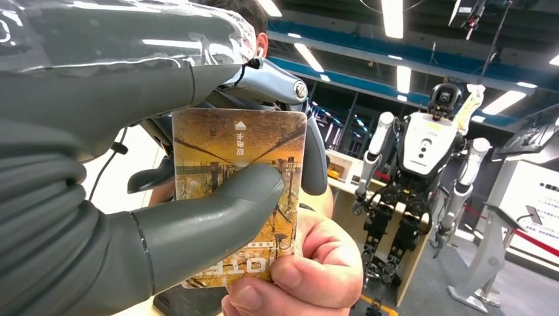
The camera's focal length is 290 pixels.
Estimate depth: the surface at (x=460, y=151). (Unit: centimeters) approximately 187.9 centimeters
